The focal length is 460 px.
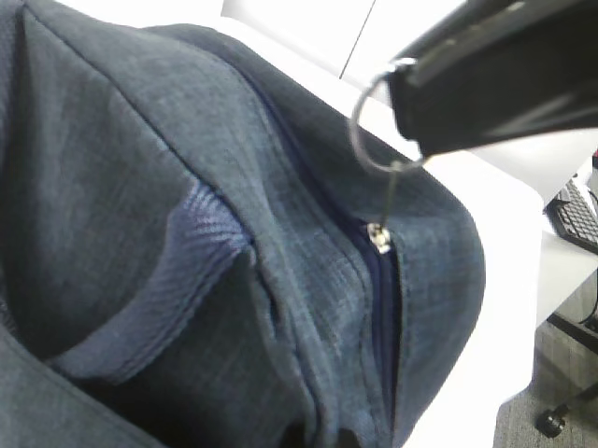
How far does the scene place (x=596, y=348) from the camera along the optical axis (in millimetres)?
1334

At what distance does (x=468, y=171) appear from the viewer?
0.660 meters

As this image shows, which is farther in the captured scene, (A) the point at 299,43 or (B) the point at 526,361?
(A) the point at 299,43

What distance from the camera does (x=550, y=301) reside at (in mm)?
1024

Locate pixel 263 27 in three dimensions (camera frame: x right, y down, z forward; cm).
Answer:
(-6.0, -30.6, 77.7)

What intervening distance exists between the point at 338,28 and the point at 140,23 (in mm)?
295

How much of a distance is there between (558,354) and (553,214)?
0.625m

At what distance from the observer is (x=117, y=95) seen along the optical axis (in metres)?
0.134

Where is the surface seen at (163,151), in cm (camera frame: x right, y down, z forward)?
(-3.7, -1.6, 12.5)

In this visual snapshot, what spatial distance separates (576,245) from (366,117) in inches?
21.91

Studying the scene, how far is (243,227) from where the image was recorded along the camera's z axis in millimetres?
112

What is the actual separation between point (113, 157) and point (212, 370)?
67 mm

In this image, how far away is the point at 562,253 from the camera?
0.943m

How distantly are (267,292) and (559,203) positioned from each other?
102.3cm

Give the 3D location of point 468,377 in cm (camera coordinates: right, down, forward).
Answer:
(13.3, 13.3, 36.5)

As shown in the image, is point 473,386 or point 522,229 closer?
point 473,386

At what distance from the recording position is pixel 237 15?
0.783 metres

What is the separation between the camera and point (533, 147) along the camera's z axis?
0.696 metres

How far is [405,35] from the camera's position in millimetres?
688

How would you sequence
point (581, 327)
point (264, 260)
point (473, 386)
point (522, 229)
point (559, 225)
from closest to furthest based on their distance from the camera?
point (264, 260) → point (473, 386) → point (522, 229) → point (559, 225) → point (581, 327)

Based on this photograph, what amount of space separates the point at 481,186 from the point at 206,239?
0.596 meters

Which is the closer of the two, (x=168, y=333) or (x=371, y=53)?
(x=168, y=333)

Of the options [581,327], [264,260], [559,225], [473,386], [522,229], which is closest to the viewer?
[264,260]
